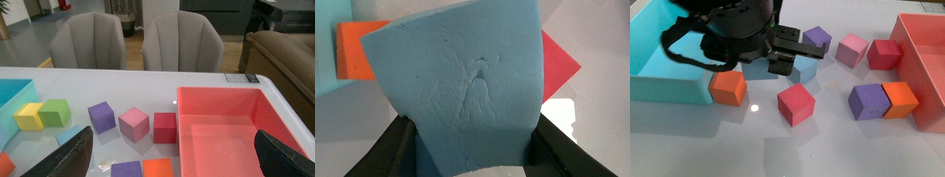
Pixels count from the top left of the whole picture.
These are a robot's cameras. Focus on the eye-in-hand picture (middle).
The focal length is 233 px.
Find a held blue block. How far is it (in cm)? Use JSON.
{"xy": [458, 93], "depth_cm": 8.2}
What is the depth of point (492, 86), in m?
0.080
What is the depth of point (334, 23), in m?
0.244
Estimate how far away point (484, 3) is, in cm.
7.6
